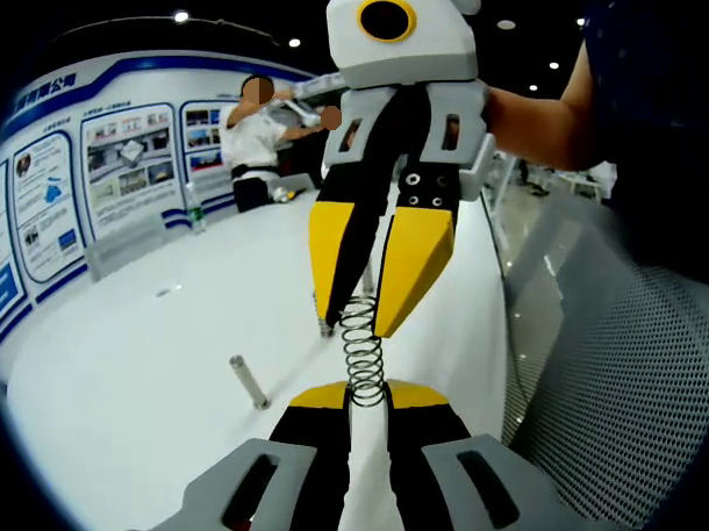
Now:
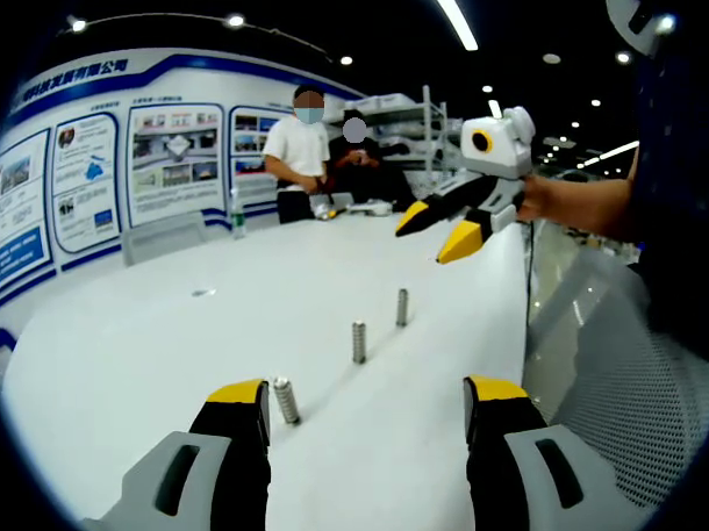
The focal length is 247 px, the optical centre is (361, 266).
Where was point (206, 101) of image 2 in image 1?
[155, 102]
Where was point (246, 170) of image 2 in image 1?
[202, 165]
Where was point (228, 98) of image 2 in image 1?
[177, 95]
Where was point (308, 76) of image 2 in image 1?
[257, 62]
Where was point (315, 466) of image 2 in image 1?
hidden
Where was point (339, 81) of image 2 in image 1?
[288, 64]
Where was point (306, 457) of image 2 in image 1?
hidden
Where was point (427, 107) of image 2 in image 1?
hidden
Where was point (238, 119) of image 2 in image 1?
[189, 114]
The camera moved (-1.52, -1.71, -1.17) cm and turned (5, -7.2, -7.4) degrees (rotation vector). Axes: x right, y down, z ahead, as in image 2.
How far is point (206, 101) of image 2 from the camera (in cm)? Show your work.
Match in image 1: (155, 102)
Lens distortion: too large to triangulate
Depth by eye ≈ 153.7 cm
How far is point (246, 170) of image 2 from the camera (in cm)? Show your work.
Match in image 1: (202, 165)
Lens distortion: too large to triangulate
Depth by eye ≈ 214.1 cm
